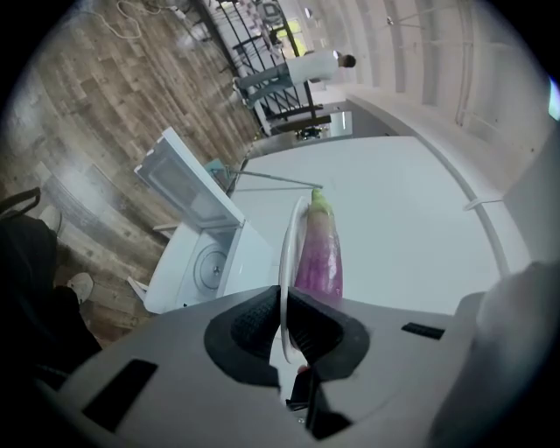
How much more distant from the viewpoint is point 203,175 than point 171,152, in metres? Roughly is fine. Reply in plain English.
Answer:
Point 203,175 sits deeper in the scene than point 171,152, by 0.07 m.
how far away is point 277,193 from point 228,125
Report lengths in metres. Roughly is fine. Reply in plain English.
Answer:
The vector from point 228,125 to point 277,193 has a length of 1.16 m.
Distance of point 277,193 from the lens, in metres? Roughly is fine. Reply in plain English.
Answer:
The camera sees point 277,193 at a depth of 1.00 m.
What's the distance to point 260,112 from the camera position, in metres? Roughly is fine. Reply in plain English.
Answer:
Point 260,112 appears at a camera distance of 1.90 m.
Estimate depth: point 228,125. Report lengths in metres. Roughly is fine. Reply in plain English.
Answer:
Point 228,125 sits 1.31 m from the camera.
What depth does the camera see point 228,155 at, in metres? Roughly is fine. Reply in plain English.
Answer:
In camera coordinates, point 228,155 has a depth of 1.34 m.
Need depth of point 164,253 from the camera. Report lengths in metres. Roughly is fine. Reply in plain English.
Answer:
The depth of point 164,253 is 0.38 m.
